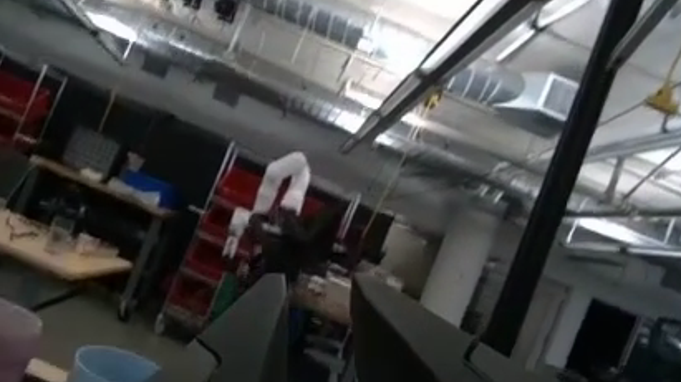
depth at the point at (x=169, y=88): 4.85 meters
estimated depth of the point at (x=184, y=298): 4.23 meters
camera range to the point at (x=201, y=240): 4.53 meters
camera depth of the point at (x=239, y=133): 4.93 meters
camera range to the point at (x=552, y=290): 5.14 meters
